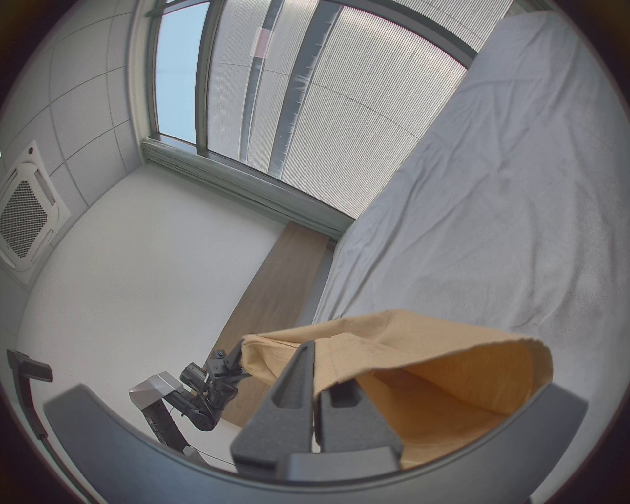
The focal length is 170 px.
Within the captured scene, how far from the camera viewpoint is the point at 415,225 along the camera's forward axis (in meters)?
0.478

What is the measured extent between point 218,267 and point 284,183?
879mm

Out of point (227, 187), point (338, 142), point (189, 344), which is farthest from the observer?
point (227, 187)

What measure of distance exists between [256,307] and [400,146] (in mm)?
1360

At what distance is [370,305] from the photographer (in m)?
0.523

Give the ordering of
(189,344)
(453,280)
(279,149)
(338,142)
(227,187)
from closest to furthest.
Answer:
(453,280), (189,344), (338,142), (279,149), (227,187)

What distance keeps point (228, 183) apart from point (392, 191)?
1.307m

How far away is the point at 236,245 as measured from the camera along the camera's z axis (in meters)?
1.290

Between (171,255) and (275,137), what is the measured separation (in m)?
1.197

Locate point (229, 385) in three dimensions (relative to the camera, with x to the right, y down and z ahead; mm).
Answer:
(-180, 282, 279)

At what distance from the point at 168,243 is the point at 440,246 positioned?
1648mm

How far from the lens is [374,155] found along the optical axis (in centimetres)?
98.8

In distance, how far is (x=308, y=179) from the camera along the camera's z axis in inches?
51.04

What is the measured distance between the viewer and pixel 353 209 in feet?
4.435

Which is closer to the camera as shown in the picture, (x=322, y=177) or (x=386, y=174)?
(x=386, y=174)

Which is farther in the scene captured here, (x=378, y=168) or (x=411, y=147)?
(x=378, y=168)

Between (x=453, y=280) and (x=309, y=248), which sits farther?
(x=309, y=248)

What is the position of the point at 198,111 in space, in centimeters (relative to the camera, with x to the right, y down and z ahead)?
(-99.9, -119.8, 100.8)

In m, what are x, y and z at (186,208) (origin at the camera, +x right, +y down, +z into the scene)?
(-1.186, -0.400, 1.323)

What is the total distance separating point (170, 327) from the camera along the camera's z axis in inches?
32.26

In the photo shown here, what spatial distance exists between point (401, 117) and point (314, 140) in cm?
58.7

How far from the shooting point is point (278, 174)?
136.1 centimetres

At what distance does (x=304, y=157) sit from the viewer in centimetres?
116.9
